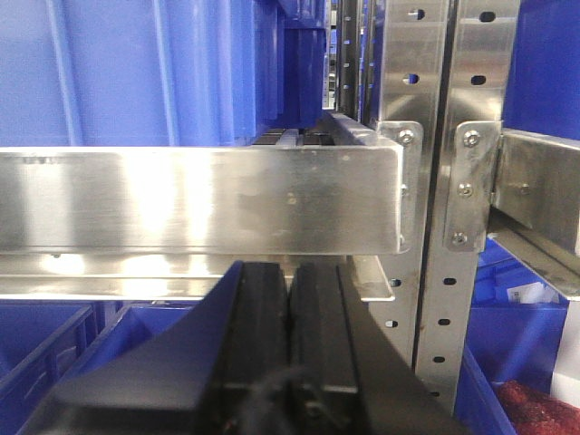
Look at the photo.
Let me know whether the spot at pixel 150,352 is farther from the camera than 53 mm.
Yes
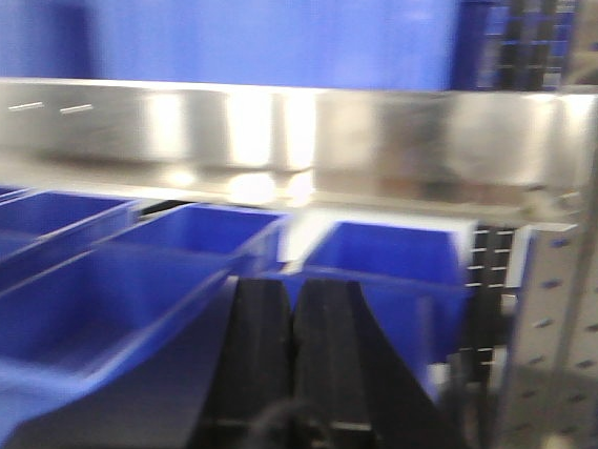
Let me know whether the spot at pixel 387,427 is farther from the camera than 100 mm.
No
